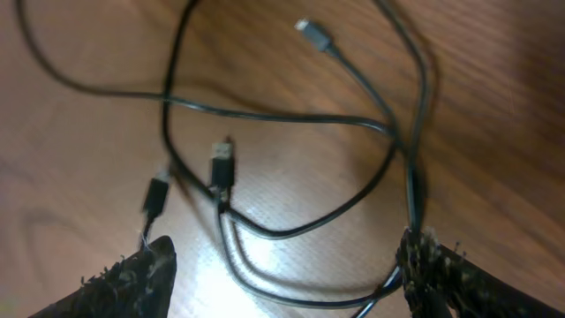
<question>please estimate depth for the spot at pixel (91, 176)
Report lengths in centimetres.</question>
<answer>around 24.8 centimetres</answer>
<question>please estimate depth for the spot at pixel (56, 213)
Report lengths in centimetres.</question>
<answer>around 25.6 centimetres</answer>
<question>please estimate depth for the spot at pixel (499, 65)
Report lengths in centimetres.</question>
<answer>around 17.3 centimetres</answer>
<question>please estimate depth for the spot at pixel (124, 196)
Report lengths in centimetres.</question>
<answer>around 23.8 centimetres</answer>
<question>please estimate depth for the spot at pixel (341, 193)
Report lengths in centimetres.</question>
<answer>around 19.3 centimetres</answer>
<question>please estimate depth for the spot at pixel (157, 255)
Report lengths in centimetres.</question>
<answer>around 8.0 centimetres</answer>
